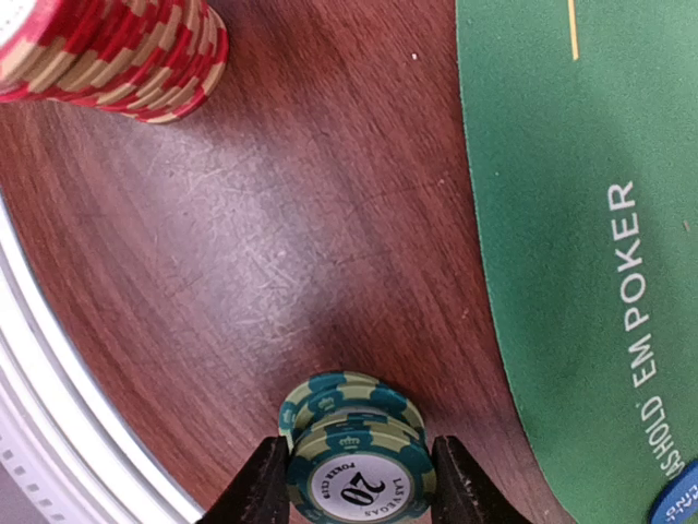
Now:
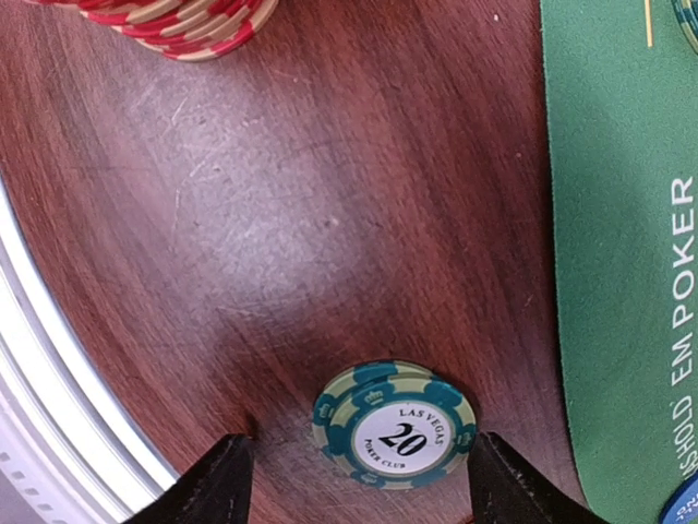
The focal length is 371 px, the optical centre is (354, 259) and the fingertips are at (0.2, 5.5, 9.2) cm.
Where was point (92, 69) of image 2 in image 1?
[81, 130]
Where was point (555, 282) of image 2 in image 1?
[488, 294]
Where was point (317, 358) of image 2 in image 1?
[279, 370]
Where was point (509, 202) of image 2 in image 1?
[436, 225]
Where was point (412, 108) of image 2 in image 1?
[341, 150]
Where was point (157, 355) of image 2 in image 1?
[148, 371]
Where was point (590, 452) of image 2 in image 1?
[553, 455]
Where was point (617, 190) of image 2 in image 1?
[545, 204]
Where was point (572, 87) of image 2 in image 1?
[490, 113]
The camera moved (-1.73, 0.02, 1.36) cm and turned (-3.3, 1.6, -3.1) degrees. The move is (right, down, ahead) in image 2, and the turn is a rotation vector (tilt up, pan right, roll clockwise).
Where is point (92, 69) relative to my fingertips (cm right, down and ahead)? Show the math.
Match in image 1: (81, 130)
Lens distortion: too large to triangulate
Depth ≈ 7.5 cm
Right of the camera ≈ -7.3 cm
Down from the camera ≈ -5.3 cm
From the fingertips = (right, down, depth) - fingertips = (-7.3, -5.3, 7.5) - (0.2, 5.5, 9.2) = (-7.5, -10.8, -1.7) cm
Would the fingertips close on that exact spot? no
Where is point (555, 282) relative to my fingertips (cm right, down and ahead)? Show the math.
Match in image 1: (488, 294)
Lens distortion: too large to triangulate
Depth ≈ 8.6 cm
Right of the camera ≈ 5.2 cm
Down from the camera ≈ 0.6 cm
From the fingertips = (right, down, depth) - fingertips = (5.2, 0.6, 8.6) - (0.2, 5.5, 9.2) = (5.0, -4.9, -0.6) cm
Would the fingertips close on that exact spot? no
